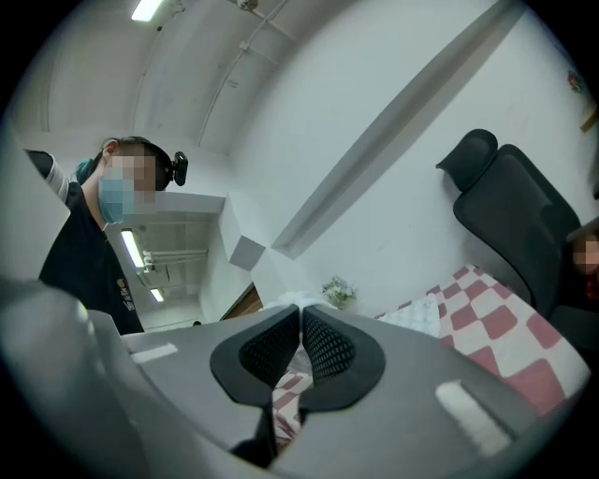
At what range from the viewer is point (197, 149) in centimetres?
149.4

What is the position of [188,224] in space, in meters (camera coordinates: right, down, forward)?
(-2.179, -0.213, 2.337)

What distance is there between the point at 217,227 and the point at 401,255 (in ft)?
8.308

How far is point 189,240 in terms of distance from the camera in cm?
264.3

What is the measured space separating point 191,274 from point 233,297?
10.454 feet

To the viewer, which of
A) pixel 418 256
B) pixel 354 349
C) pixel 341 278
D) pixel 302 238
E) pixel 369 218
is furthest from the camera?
pixel 302 238

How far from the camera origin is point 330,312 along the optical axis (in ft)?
0.288

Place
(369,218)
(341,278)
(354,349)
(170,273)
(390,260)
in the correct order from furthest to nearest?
(170,273) > (341,278) > (369,218) > (390,260) > (354,349)

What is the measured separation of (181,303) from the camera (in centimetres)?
430.6

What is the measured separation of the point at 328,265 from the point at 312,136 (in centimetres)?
82.4

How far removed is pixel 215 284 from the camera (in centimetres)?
251.3

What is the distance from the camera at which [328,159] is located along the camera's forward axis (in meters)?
0.688

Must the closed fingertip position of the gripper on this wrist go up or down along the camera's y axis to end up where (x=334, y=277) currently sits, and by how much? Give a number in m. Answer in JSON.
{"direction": "down", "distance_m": 0.199}

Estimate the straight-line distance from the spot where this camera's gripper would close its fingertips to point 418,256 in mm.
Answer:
719

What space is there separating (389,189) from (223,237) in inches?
56.24

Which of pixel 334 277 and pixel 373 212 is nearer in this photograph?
pixel 373 212

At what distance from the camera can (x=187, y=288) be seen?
4.279 meters

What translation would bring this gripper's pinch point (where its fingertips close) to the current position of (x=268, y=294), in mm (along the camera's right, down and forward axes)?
(-249, 418, 966)

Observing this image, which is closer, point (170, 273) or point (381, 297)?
point (381, 297)

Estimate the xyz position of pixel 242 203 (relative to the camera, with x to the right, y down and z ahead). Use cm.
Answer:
(-51.7, -29.4, 120.8)

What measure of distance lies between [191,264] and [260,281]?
11.765 feet

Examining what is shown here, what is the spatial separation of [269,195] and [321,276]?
0.718 metres

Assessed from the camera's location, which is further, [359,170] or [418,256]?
[359,170]

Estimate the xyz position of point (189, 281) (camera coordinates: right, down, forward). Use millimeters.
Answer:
(-3774, 1550, 3977)

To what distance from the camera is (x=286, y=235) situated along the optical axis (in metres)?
1.037

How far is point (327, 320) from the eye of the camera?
0.076m

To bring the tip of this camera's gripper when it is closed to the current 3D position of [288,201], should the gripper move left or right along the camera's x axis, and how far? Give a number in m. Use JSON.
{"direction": "left", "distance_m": 0.067}
